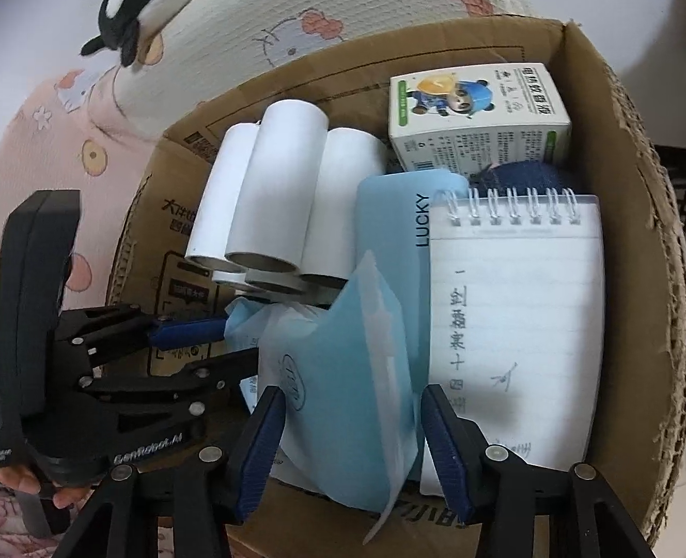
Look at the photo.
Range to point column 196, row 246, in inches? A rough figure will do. ~7in
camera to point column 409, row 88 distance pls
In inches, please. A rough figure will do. ~5in
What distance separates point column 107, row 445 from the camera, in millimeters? ~81mm
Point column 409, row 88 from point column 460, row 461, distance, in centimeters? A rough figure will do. ~15cm
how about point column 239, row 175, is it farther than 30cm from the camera No
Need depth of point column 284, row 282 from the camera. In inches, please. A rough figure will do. ~7in
